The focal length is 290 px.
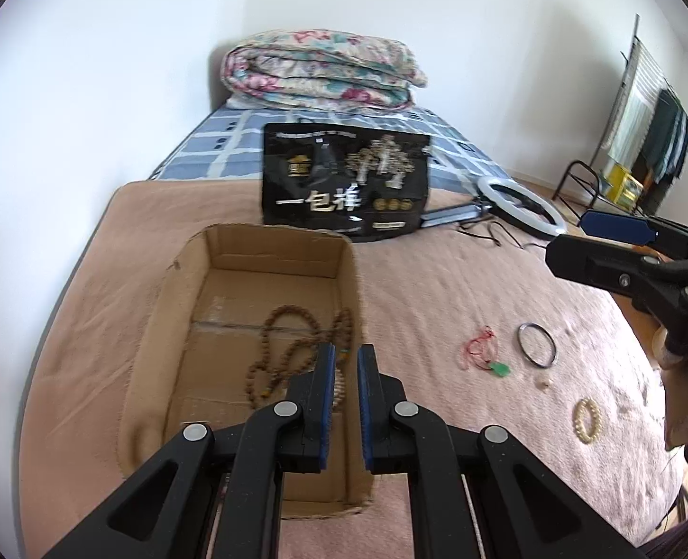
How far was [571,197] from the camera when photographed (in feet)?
5.772

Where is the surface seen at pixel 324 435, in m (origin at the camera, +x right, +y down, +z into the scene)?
(-0.005, 0.043, 0.072)

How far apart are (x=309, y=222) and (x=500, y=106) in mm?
1745

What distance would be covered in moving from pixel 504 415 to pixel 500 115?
1.846m

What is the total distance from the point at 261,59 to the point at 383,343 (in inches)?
38.18

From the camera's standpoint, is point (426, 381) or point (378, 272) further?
point (378, 272)

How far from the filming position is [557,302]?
0.383m

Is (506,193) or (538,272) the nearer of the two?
(538,272)

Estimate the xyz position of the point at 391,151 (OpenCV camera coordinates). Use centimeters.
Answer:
(6.3, -17.0, 35.9)

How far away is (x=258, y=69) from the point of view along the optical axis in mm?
785

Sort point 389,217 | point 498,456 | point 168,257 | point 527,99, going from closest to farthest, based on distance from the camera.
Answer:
point 498,456, point 168,257, point 389,217, point 527,99

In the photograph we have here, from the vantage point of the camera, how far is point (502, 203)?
1.758 ft

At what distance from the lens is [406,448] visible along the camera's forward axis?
0.068 meters

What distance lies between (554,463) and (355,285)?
29.5 cm

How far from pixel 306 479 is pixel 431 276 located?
11.32 inches

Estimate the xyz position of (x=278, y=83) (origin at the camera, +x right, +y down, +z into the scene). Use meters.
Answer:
(-0.225, -0.671, 0.821)

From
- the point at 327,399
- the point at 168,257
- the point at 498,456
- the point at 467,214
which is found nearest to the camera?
the point at 498,456

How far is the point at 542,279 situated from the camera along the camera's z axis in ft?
1.380

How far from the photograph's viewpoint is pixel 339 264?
12.72 inches

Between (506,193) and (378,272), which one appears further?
(506,193)

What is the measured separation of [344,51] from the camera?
759 mm

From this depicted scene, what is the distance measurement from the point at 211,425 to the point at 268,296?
0.149 metres

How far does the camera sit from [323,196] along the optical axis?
35.8 cm
